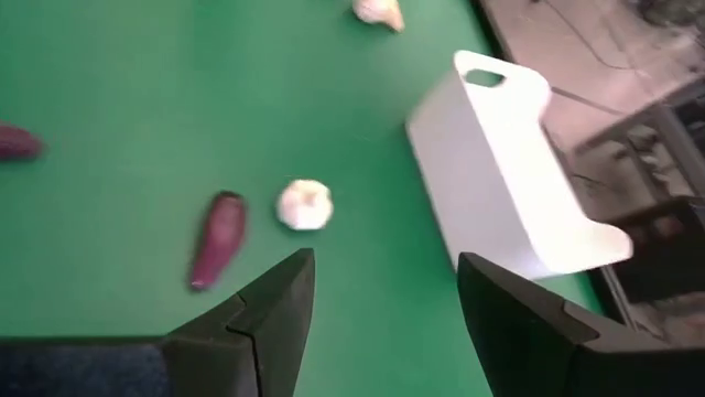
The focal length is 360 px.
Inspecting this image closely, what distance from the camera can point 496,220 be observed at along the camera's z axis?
0.259m

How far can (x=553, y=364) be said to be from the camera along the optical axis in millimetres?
63

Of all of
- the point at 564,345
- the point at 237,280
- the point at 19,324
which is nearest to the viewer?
the point at 564,345

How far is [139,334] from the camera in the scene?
0.178 m

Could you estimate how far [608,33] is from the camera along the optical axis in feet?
12.223

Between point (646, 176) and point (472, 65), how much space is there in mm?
3054

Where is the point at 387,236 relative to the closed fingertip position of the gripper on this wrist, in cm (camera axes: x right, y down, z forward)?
(1.6, 1.0, 17.2)

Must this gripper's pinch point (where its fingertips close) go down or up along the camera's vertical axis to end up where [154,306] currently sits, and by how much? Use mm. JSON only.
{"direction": "down", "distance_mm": 37}

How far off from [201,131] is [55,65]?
0.288ft

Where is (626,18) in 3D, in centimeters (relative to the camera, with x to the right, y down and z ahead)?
(297.2, -197.7, 383.6)

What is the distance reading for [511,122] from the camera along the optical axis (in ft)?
1.270

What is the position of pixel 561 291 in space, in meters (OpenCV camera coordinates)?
(0.212, 0.093, 0.360)

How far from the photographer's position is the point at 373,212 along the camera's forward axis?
285 millimetres

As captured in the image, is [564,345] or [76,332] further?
[76,332]

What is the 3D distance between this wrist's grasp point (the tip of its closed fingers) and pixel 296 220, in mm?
131

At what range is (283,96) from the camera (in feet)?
0.948

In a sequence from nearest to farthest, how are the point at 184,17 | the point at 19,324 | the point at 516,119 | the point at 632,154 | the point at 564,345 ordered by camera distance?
1. the point at 564,345
2. the point at 19,324
3. the point at 184,17
4. the point at 516,119
5. the point at 632,154

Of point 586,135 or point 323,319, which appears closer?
point 323,319

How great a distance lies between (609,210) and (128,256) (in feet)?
9.409

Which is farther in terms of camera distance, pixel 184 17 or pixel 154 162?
pixel 184 17

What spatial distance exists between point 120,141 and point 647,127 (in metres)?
3.260

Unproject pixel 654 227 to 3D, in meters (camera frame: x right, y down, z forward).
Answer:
(1.749, 0.159, 2.043)

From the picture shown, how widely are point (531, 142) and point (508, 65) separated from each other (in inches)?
3.41

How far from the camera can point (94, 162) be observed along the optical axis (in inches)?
7.86

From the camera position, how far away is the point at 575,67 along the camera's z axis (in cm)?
306.6

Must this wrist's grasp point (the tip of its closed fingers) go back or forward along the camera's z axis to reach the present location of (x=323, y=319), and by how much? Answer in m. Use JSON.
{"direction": "forward", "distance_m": 0.119}
